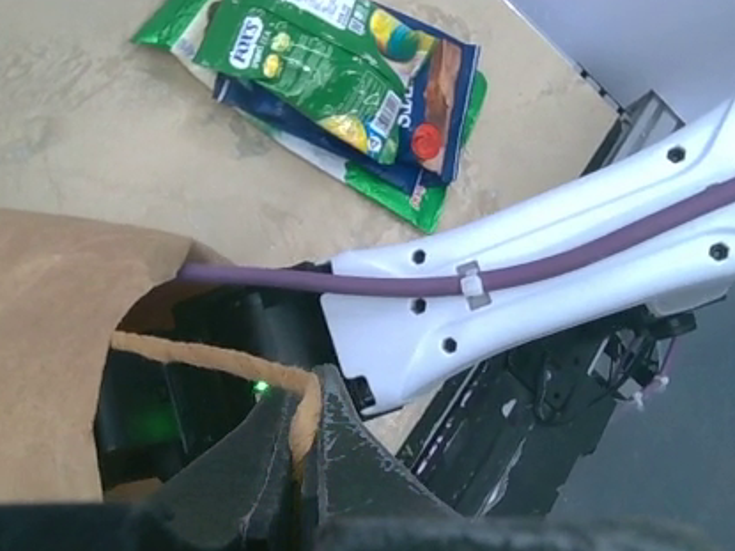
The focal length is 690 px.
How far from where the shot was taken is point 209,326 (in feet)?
0.93

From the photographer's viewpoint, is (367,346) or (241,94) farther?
(241,94)

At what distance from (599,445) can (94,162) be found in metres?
0.48

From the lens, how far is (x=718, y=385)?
2.261 ft

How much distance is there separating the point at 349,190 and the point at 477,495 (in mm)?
267

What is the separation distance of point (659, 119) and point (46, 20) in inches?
24.85

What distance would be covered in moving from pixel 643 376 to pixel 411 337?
458 millimetres

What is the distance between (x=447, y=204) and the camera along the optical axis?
0.62 m

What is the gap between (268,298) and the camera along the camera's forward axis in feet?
0.90

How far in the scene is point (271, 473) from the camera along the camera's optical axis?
87 millimetres

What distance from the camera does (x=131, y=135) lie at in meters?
0.52

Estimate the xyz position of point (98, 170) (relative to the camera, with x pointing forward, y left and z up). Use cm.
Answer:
(49.8, 19.8, 7.7)

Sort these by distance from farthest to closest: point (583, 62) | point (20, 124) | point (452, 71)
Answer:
point (583, 62) > point (452, 71) > point (20, 124)

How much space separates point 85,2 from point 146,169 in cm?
14.8

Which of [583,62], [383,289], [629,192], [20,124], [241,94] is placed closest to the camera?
[629,192]

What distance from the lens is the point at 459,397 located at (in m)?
0.57

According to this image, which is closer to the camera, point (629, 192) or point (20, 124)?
point (629, 192)

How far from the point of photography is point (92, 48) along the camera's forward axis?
0.52 metres

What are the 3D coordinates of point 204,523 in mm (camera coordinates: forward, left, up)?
(70, 17, -25)

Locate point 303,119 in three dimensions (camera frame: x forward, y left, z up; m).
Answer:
(0.547, 0.051, 0.124)

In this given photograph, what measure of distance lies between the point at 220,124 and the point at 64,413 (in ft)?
1.31

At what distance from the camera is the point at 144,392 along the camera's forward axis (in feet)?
0.78
